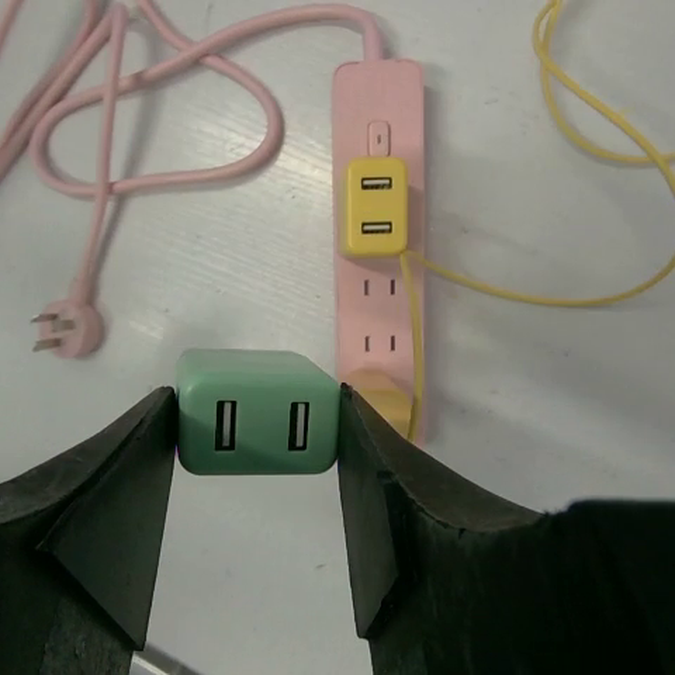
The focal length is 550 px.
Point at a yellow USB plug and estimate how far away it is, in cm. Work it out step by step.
Pixel: (374, 232)
Edge pixels: (374, 158), (374, 256)
Size in pixels = 256 − 158 = 98 px
Real size ≈ 4.0 cm
Distance = focal length × real size / size in pixels = 550 × 4.0 / 98 = 22.4 cm
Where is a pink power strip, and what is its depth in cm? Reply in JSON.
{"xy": [378, 94], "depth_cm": 26.2}
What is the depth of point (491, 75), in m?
0.28
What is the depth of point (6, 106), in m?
0.35
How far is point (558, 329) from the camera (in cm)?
28.2
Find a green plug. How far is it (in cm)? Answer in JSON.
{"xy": [259, 411], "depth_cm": 13.1}
